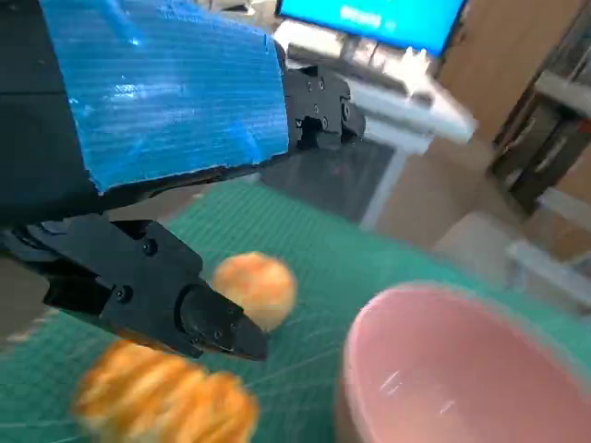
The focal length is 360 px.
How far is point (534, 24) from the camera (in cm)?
319.0
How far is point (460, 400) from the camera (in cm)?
31.2
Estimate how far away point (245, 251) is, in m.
0.42
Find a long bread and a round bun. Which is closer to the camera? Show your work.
Long bread: at (165, 407), depth: about 21.6 cm
Round bun: at (257, 288), depth: about 31.3 cm
Compare the depths: 21.6 < 31.3
Answer: long bread
